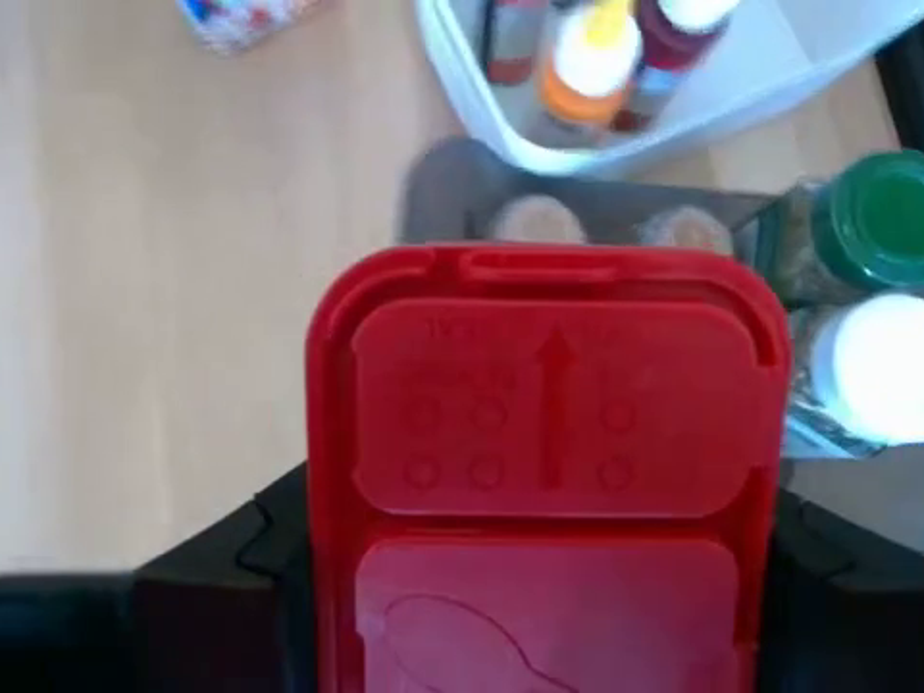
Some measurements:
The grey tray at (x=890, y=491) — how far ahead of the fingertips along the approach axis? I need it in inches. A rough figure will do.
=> 6 in
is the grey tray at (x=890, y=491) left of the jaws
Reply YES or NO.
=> NO
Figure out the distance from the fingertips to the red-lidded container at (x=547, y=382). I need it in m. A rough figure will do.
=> 0.05 m
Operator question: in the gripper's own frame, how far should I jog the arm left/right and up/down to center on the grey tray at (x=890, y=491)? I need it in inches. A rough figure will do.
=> 8 in to the right; 4 in down
